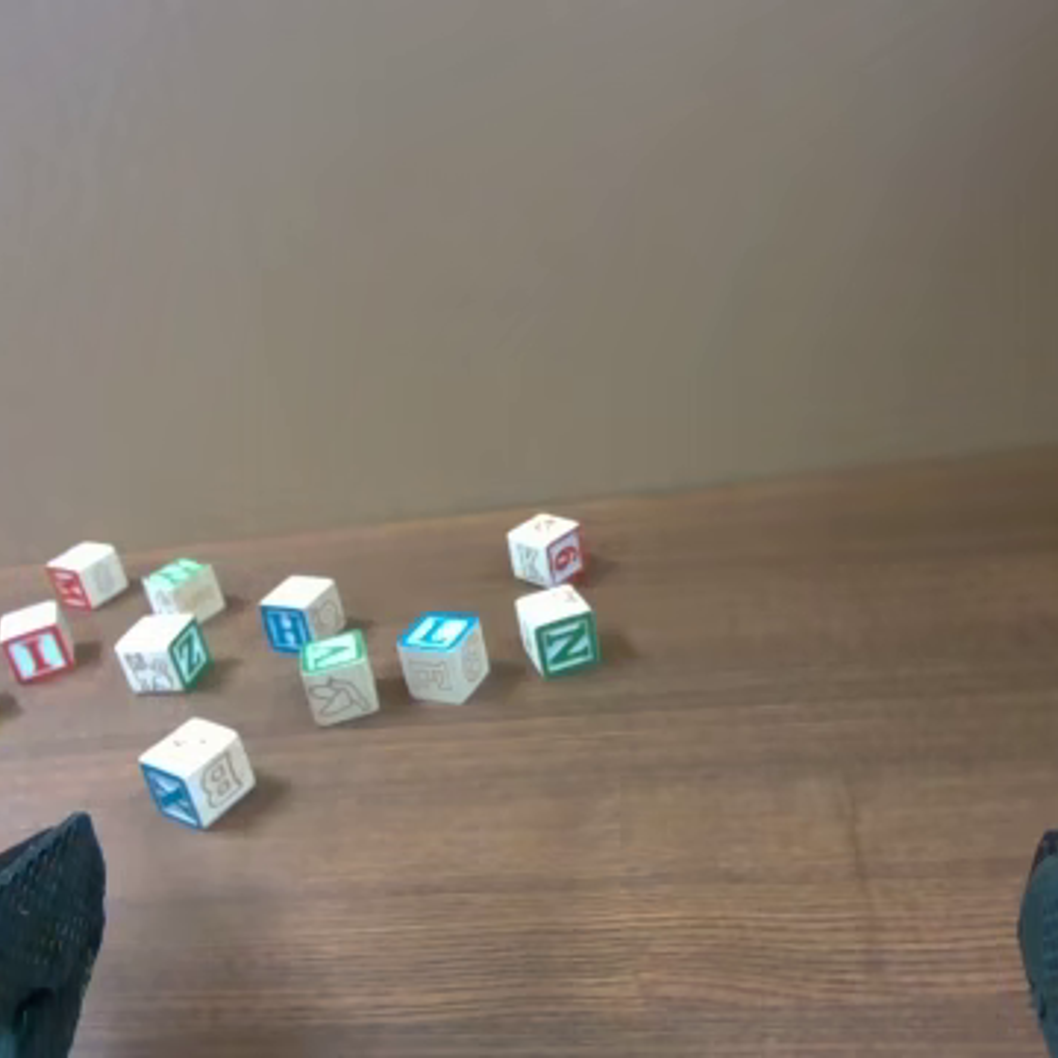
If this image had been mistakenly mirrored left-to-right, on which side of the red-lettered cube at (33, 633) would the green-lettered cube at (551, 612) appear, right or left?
Left.
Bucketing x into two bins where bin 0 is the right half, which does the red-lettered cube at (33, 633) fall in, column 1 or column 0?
Column 1.
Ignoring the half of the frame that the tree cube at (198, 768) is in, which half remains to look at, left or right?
Right.
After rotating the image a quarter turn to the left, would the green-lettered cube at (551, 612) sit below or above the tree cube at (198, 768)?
Above.
